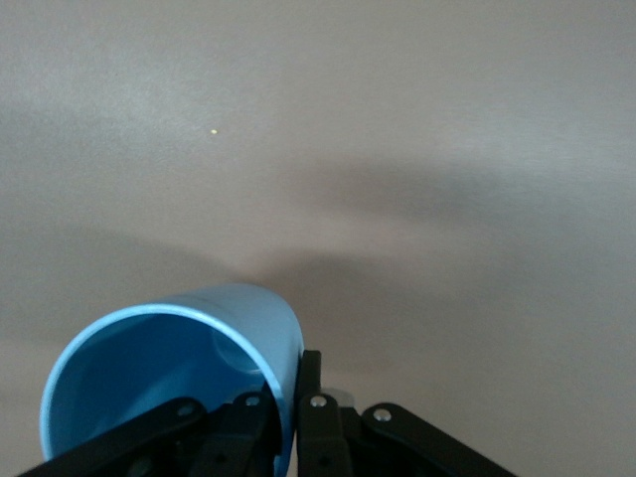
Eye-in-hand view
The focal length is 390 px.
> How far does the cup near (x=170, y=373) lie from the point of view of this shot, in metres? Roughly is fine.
0.18 metres.
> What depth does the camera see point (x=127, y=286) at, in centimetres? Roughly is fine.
24 centimetres.
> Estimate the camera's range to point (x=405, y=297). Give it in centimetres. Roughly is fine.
24 centimetres.
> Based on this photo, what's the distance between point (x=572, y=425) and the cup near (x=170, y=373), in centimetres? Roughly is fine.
28 centimetres.
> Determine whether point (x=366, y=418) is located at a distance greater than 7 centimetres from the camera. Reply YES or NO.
YES.
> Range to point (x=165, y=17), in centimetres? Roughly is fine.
20 centimetres.
